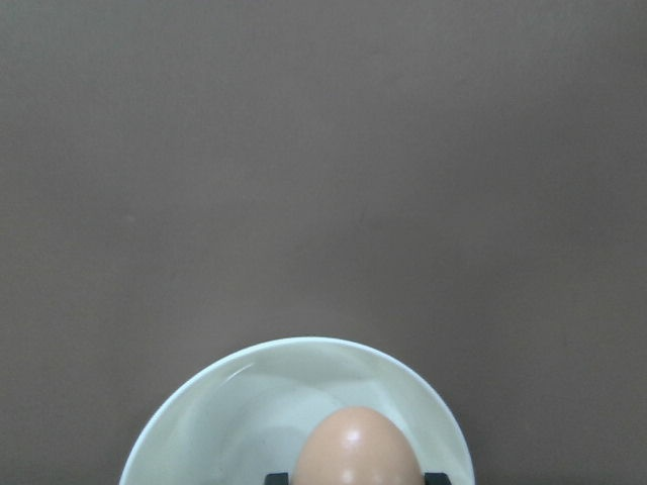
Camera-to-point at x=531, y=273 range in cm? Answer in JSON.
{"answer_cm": 20.6}
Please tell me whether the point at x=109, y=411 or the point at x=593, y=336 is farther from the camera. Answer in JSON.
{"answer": "point at x=593, y=336"}
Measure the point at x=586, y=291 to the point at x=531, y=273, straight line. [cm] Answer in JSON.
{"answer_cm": 2.9}
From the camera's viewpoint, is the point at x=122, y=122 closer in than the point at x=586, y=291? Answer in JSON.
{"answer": true}
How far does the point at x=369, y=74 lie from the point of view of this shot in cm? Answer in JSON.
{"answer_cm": 19.2}
